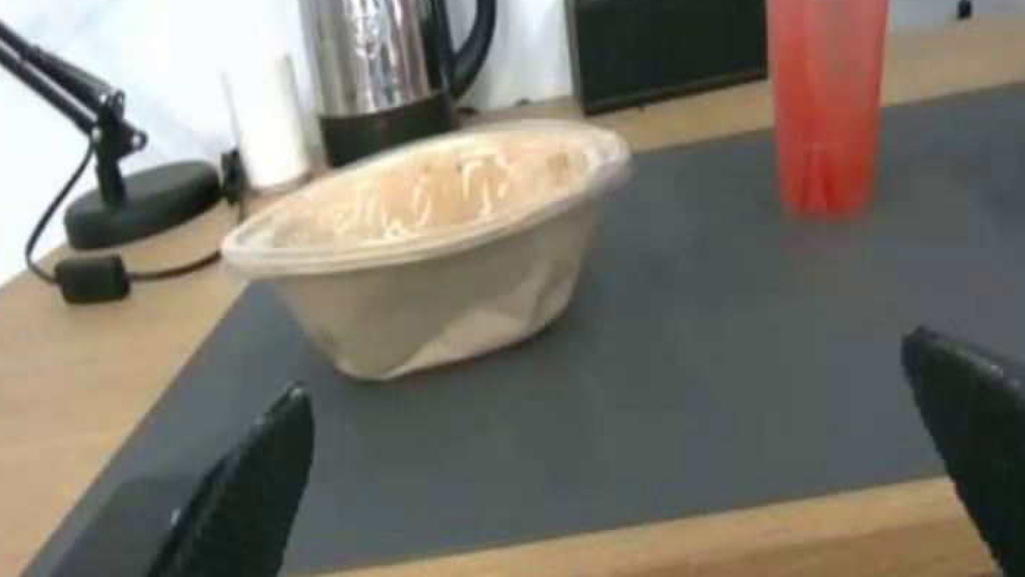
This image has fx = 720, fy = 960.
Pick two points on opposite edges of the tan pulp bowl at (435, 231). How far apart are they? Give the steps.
Actual span ≈ 12.9 cm
Edge pixels: (407, 146), (477, 354)
Apparent span = √((477 - 407)² + (354 - 146)²) = 219 px
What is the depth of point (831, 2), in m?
0.397
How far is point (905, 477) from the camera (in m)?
0.250
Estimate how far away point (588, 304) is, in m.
0.403
